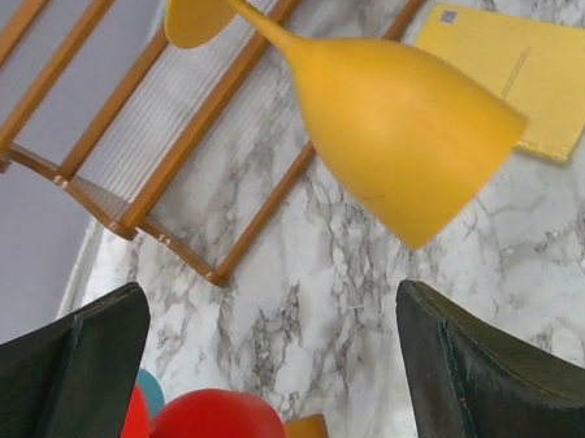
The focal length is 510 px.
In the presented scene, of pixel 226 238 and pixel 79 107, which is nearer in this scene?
pixel 226 238

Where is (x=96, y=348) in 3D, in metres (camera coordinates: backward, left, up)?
(-0.109, 0.042, -0.028)

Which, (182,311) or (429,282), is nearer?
(429,282)

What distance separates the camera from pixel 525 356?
8.8 cm

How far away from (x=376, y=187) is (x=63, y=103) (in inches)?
25.39

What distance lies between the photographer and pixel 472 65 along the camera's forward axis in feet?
1.910

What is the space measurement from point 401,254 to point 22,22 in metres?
0.437

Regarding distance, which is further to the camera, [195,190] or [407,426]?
[195,190]

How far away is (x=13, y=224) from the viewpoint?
67.1 cm

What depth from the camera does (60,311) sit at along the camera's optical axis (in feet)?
2.430

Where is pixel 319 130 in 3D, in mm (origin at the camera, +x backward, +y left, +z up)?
(-244, -13, 42)

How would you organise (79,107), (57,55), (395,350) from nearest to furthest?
(57,55)
(395,350)
(79,107)

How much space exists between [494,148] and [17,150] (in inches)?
18.42

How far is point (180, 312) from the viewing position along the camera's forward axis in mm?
651

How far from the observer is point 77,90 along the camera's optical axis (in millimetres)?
761

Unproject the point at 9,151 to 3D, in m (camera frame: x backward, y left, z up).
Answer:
(-0.490, 0.272, 0.065)

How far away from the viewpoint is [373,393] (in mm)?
524

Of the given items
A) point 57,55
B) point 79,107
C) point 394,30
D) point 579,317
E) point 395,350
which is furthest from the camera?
point 79,107

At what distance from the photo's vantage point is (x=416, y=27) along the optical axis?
0.642 m

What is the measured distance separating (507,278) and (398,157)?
347mm

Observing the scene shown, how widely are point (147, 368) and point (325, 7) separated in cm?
54.1

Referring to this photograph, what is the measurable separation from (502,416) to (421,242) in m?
0.161

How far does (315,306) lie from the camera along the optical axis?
0.581m
